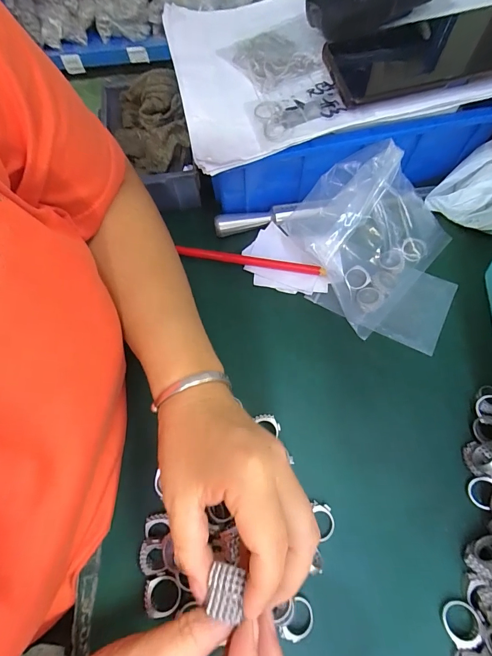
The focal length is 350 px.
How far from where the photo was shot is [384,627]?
239 mm

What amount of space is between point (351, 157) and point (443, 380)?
21.6 cm

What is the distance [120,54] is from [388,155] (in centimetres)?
194.9

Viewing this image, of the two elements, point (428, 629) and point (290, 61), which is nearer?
point (428, 629)

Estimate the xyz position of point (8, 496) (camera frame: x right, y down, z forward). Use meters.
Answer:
(-0.113, 0.080, 0.165)

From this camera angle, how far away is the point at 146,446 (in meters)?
0.281

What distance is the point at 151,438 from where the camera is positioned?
281mm

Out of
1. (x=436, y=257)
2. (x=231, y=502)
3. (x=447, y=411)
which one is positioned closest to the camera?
(x=231, y=502)

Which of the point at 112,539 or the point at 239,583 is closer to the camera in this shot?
the point at 239,583

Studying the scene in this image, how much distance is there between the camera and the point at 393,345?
1.026 ft

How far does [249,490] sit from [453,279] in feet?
0.948

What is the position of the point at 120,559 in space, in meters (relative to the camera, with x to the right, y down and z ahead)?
(-0.093, 0.171, 0.255)

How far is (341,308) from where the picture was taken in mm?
326

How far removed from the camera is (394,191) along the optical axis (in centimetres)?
29.6

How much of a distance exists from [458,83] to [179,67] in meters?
0.252

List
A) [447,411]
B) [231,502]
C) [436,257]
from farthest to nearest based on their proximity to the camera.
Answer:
[436,257], [447,411], [231,502]

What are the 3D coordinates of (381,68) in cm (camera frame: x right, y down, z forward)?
(12.7, -24.3, 32.3)

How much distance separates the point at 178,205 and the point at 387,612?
0.391m

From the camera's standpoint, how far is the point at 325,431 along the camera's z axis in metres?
0.294

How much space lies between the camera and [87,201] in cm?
22.2

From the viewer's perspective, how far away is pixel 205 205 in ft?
1.230

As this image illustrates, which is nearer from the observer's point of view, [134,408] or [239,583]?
[239,583]

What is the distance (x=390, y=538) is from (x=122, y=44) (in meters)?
2.205
